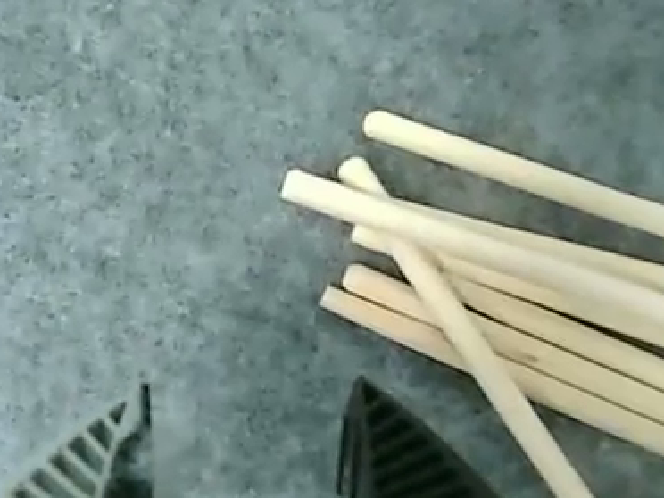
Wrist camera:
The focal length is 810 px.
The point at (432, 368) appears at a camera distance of 16 cm.
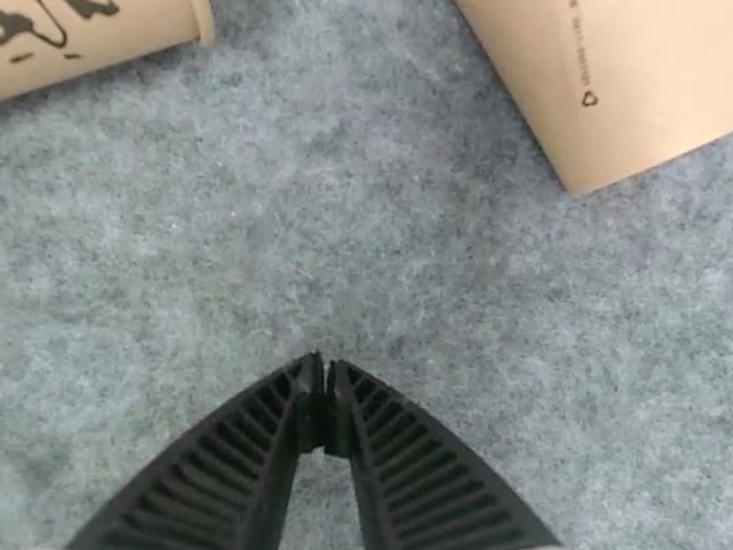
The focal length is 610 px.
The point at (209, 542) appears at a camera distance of 8 cm.
